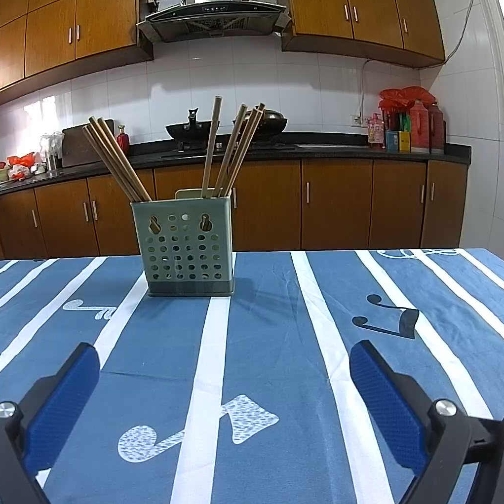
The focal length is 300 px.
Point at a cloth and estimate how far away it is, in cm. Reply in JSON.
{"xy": [225, 446], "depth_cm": 20.7}
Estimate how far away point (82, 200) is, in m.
1.521
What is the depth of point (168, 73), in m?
1.758
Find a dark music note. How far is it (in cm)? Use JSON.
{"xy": [408, 317], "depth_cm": 34.2}
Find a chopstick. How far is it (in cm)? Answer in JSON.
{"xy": [230, 150], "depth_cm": 32.6}
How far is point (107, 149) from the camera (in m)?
0.334
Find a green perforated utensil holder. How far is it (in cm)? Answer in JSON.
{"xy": [183, 235], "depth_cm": 40.0}
